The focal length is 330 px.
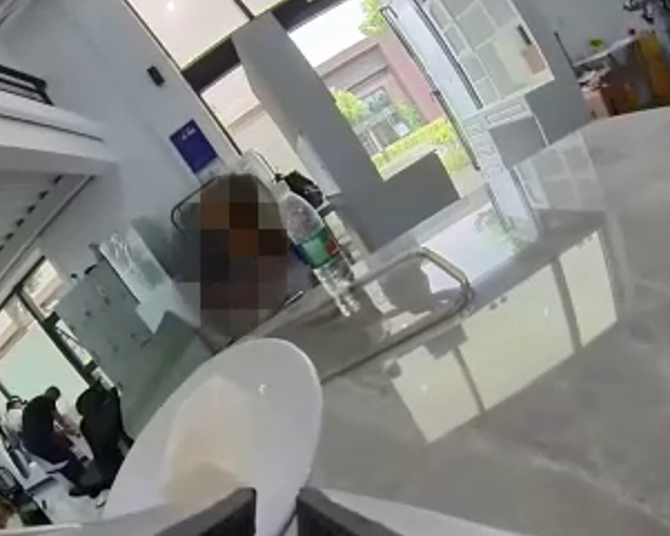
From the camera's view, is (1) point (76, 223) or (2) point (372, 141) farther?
(2) point (372, 141)

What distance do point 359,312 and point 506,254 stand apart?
0.705 feet

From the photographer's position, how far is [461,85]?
3.393 metres

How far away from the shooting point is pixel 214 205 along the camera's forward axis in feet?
9.156

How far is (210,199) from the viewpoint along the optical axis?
2.793 meters

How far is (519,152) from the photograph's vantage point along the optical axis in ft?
8.877

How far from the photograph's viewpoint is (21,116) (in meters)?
1.723

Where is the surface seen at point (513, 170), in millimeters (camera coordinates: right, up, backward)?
(403, 226, -740)

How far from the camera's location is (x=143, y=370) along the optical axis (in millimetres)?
2778

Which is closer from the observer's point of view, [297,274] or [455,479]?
[455,479]

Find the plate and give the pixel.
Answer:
[225,425]

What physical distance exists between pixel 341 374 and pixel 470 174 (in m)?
4.337

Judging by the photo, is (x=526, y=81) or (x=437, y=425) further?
(x=526, y=81)

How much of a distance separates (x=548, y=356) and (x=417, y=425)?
0.114 meters

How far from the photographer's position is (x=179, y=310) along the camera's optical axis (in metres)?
2.766

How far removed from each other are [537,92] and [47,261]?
15.684 feet

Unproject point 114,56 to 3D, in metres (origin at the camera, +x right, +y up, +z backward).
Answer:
(-2.102, 2.253, -2.747)

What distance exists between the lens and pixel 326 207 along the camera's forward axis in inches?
121.53
